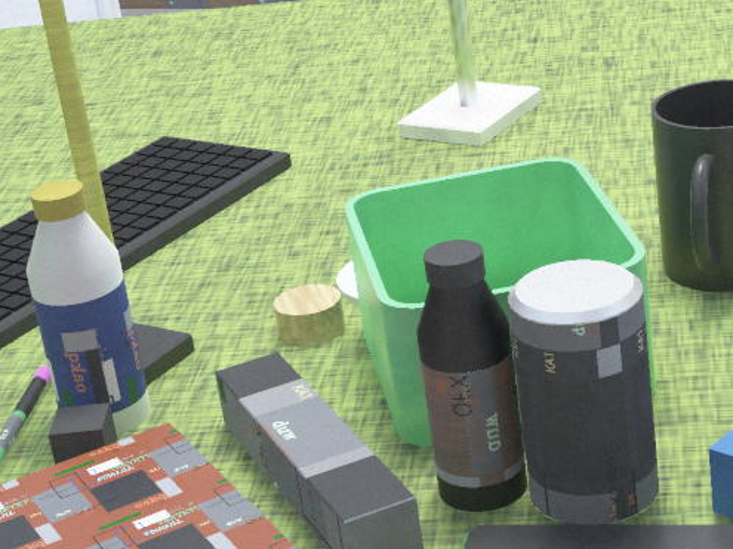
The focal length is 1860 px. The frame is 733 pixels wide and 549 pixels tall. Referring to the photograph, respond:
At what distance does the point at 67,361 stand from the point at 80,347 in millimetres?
14

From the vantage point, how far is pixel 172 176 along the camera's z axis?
1409 mm

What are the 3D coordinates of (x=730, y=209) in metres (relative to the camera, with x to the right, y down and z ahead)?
(0.220, -0.039, 1.124)

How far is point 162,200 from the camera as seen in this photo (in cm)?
136.8

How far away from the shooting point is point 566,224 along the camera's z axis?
1.167 meters

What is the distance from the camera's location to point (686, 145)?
3.662 ft

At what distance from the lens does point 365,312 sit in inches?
44.06

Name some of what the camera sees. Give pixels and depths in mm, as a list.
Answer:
- pen [9, 431]: 1092 mm
- bottle [83, 308]: 1051 mm

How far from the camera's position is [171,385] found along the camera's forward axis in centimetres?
113.6

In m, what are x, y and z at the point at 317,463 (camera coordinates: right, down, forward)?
(-0.025, 0.098, 0.957)

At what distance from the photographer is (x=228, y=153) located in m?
1.439

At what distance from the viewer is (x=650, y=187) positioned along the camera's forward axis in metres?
1.311
